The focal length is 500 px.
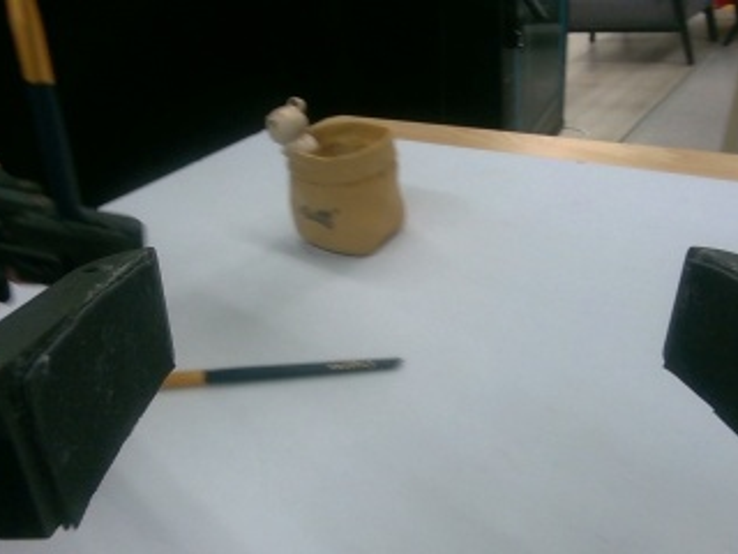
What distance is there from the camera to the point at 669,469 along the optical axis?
194mm

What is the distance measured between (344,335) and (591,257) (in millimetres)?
164

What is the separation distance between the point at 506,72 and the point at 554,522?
1.509 m

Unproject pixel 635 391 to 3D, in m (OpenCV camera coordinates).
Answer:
(0.123, 0.053, 0.227)

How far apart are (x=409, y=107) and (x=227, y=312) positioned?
1.281 metres

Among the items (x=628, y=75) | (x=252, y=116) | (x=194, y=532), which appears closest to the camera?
(x=194, y=532)

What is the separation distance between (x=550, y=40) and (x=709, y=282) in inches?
76.93

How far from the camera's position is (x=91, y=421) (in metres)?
0.064

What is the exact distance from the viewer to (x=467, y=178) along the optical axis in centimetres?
43.7

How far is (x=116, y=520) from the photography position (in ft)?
0.718

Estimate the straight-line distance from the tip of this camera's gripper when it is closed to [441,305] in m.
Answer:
0.193

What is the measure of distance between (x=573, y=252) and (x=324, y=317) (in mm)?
166

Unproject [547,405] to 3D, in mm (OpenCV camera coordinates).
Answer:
(83, 59, 229)

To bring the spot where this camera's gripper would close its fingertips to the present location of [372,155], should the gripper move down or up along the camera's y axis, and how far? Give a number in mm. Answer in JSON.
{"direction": "up", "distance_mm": 85}

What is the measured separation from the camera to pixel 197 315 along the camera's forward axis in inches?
13.22

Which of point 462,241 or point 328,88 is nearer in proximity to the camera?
point 462,241

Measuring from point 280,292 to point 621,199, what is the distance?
0.844 feet

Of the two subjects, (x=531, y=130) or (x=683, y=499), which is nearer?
(x=683, y=499)

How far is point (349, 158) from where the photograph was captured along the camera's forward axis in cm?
31.8

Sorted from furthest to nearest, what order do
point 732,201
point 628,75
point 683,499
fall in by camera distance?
point 628,75 → point 732,201 → point 683,499

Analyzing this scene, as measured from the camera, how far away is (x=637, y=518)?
7.14 inches

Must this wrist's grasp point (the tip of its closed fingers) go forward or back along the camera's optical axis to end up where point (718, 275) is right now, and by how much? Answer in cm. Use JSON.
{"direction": "back", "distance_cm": 3.5}

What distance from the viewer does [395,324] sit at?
0.295 m

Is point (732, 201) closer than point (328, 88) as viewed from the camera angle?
Yes

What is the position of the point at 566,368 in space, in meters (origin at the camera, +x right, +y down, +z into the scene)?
(0.098, 0.045, 0.245)

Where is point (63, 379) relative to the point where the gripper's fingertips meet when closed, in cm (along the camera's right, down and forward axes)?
(-4.7, 0.5, -5.4)

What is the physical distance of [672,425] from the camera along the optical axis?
0.209m
